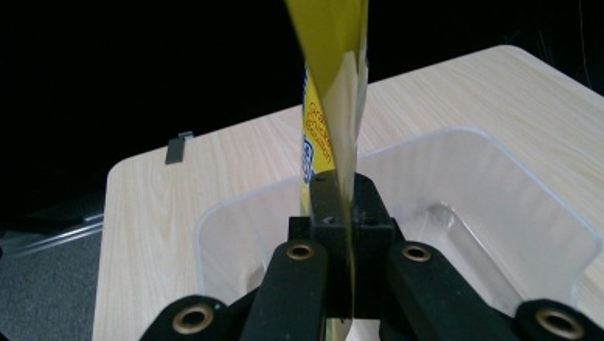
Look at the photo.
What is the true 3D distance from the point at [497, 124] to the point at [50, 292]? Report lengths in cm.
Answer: about 127.3 centimetres
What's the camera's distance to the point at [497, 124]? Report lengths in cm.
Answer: about 39.8 centimetres
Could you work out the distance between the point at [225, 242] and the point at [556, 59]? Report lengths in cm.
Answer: about 139.9 centimetres
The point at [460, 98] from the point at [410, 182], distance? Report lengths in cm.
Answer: about 20.5 centimetres
